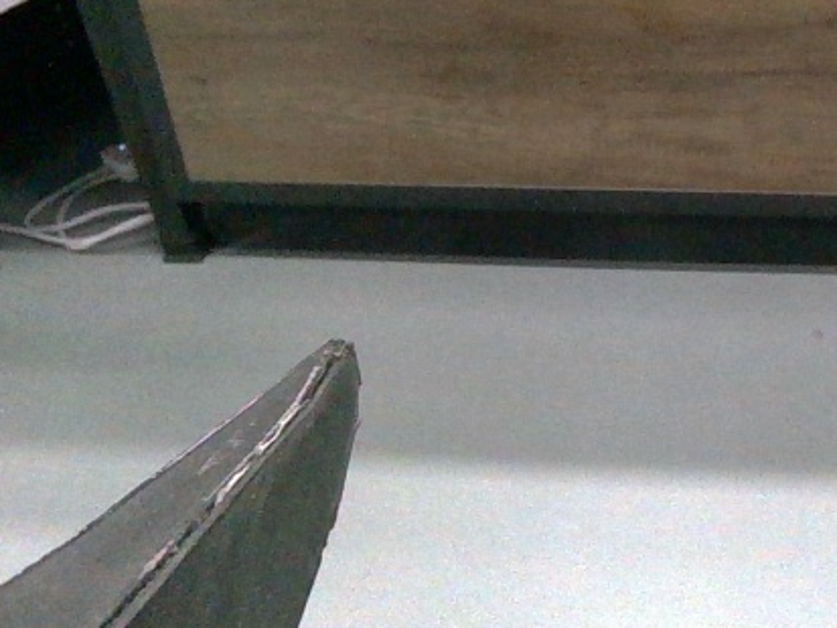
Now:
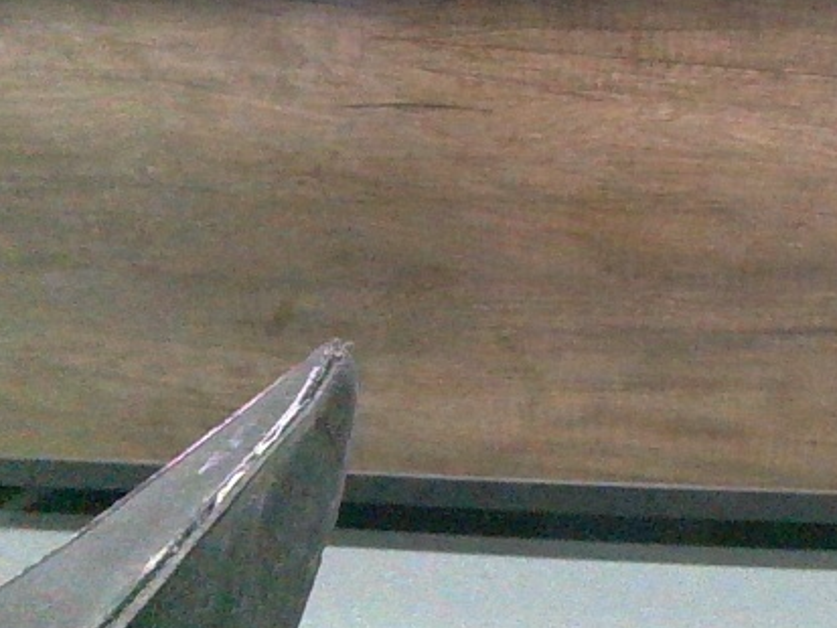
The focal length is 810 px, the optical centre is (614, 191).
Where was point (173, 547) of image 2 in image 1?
on the gripper
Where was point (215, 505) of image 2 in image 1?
on the gripper
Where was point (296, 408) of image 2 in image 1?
on the gripper
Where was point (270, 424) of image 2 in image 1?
on the gripper
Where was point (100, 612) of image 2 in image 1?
on the gripper
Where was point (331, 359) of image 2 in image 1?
on the gripper
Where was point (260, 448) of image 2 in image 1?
on the gripper
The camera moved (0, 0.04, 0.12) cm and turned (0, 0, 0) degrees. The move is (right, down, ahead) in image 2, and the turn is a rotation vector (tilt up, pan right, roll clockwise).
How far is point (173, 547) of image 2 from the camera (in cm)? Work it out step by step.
Match in image 1: it moves with the camera, so can't triangulate
Estimated depth ~ 6.6 cm
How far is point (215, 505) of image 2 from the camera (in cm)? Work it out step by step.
Match in image 1: it moves with the camera, so can't triangulate
Estimated depth ~ 7.1 cm
